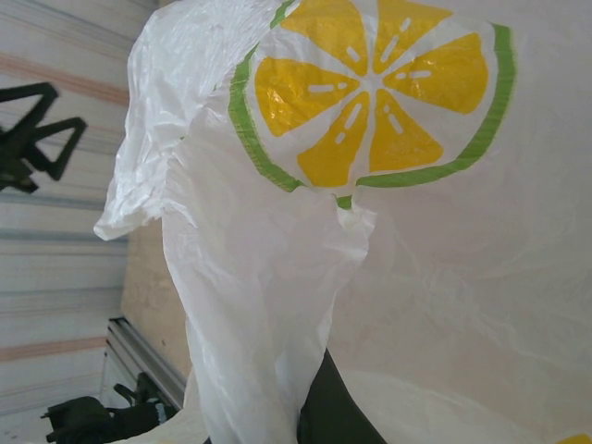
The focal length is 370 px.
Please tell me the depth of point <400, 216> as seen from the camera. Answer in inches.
about 10.8 inches
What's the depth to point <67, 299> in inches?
about 28.9 inches
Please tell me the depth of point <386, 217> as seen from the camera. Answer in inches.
about 11.1 inches
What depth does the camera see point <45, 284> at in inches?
about 27.7 inches
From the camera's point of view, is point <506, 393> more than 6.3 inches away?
yes
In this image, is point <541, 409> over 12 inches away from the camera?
no
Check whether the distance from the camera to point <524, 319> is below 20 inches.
yes
